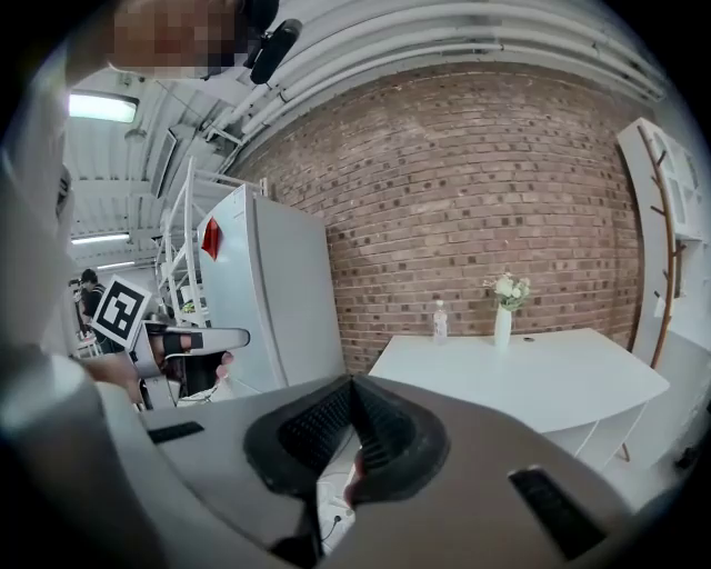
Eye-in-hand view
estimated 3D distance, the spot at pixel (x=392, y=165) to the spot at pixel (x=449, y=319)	91.1 centimetres
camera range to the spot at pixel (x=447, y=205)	73.3 centimetres
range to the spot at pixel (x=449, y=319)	82.2 centimetres
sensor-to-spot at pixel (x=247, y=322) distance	56.1 centimetres
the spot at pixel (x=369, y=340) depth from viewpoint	104.3 centimetres
